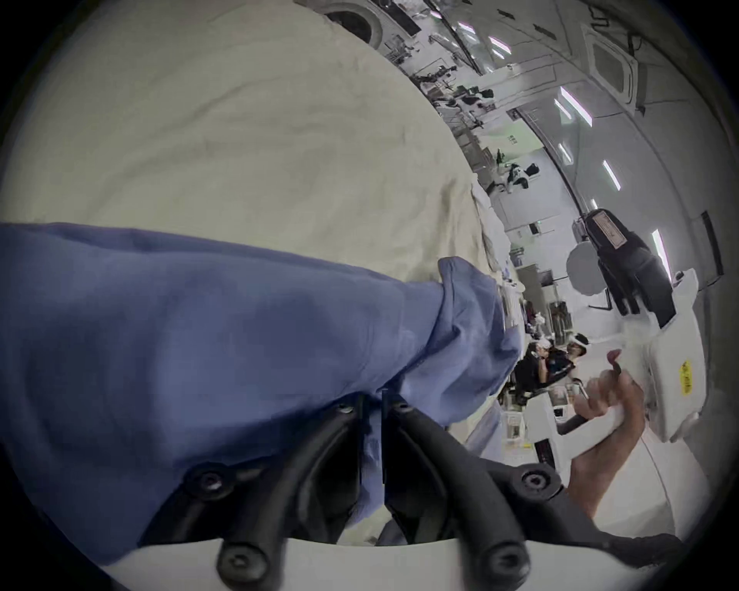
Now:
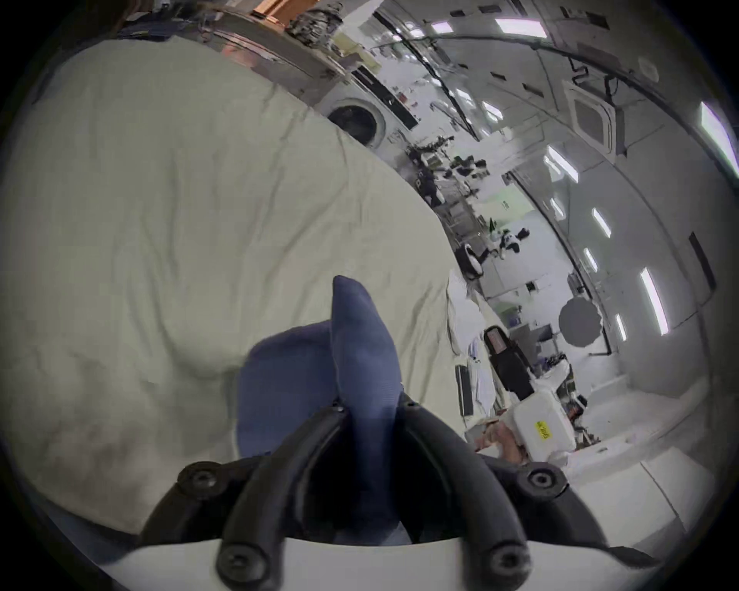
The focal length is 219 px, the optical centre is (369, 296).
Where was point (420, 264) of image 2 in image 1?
[441, 148]
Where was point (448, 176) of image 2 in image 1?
[451, 104]
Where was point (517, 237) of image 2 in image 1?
[526, 172]
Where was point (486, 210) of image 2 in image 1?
[492, 142]
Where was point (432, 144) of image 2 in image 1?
[432, 74]
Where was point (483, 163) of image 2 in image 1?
[489, 93]
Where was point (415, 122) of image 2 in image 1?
[417, 29]
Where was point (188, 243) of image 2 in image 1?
out of view
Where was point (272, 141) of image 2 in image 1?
out of view
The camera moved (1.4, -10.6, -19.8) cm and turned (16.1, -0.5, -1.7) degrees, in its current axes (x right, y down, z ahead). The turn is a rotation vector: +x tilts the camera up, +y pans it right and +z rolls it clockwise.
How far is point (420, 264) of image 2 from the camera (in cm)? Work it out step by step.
Same point in image 1: (441, 148)
Lens distortion: too large to triangulate
Estimated depth ≈ 69.2 cm
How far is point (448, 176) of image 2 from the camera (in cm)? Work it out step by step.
Same point in image 1: (451, 104)
Lens distortion: too large to triangulate
Estimated depth ≈ 398.6 cm
